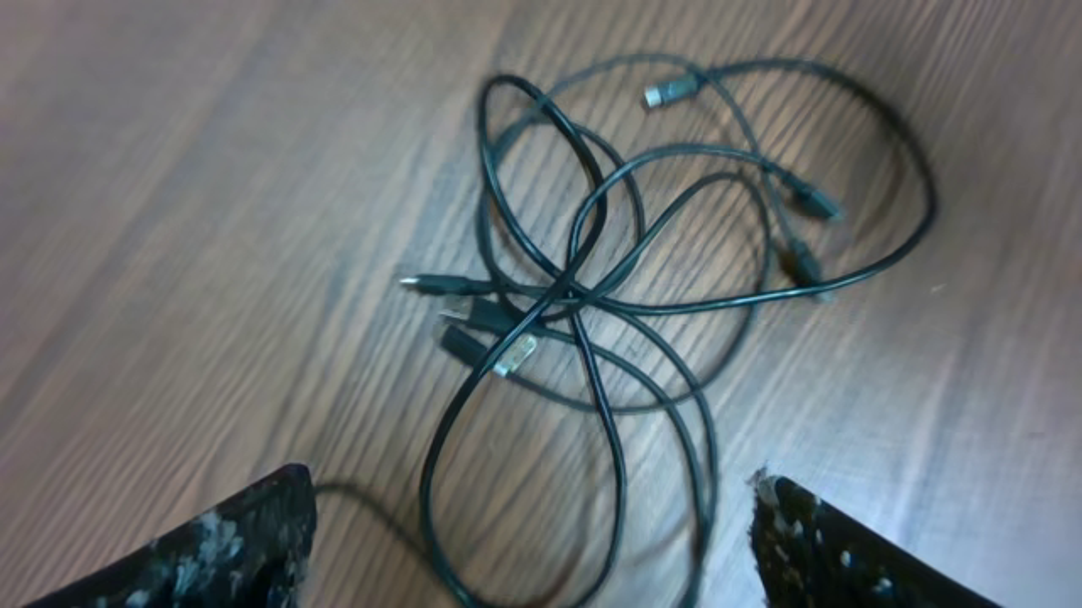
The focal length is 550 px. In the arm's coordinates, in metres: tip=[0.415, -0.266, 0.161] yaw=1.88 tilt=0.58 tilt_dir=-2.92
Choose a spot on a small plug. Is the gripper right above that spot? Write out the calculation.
Small plug: pixel (426, 284)
Spot straight below the gripper: (521, 417)
Error right in the picture: about -0.045 m
Error up in the picture: about 0.062 m
Picture right, in the arm's axes = (cos(yaw), sin(yaw)) = (cos(1.88), sin(1.88)) = (-0.304, 0.953)
Picture up, in the arm's axes = (-sin(yaw), cos(yaw)) = (-0.953, -0.304)
Move = error right * picture right + error up * picture up = -0.045 * (-0.304, 0.953) + 0.062 * (-0.953, -0.304) = (-0.045, -0.062) m
Goal = tip + move = (0.415, -0.266) + (-0.045, -0.062) = (0.370, -0.328) m
Length of the move = sqrt((-0.045)^2 + (-0.062)^2) = 0.077 m
Lined up (within 0.02 m)? 0.077 >= 0.02, so no
